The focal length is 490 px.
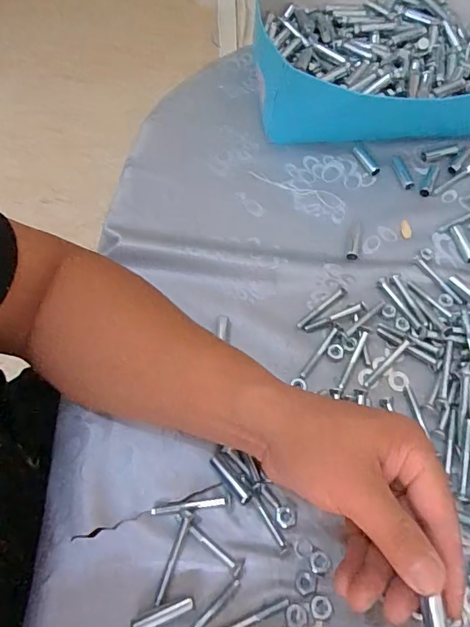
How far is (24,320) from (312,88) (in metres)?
0.34

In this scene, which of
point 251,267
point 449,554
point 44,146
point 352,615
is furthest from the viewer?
point 44,146

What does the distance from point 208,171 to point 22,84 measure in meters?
1.62

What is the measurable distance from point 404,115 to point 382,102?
0.04m

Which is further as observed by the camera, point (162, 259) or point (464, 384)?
point (162, 259)

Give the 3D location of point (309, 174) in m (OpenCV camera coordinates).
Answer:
(0.079, -0.147, 0.499)

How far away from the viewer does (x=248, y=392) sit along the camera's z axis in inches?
11.89

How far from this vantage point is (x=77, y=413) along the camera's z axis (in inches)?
15.44

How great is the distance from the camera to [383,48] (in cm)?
52.4

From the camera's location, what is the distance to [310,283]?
433 mm

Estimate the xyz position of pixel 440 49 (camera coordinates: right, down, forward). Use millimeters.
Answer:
(239, -308, 531)

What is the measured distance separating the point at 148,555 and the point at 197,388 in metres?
0.12

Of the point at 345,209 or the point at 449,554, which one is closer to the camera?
the point at 449,554

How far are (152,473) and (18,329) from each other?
0.14 metres

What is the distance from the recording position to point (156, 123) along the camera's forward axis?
0.55 m

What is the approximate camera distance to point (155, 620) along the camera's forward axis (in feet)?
1.05

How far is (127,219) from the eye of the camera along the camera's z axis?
482 mm

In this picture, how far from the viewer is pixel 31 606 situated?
34.1 centimetres

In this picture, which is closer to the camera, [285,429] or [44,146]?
[285,429]

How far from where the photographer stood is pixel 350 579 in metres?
0.27

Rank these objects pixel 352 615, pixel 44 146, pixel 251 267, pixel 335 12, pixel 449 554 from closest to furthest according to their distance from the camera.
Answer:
pixel 449 554
pixel 352 615
pixel 251 267
pixel 335 12
pixel 44 146

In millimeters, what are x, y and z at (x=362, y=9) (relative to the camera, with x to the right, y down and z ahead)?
(151, -362, 544)

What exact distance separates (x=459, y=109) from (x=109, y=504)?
47.0 centimetres
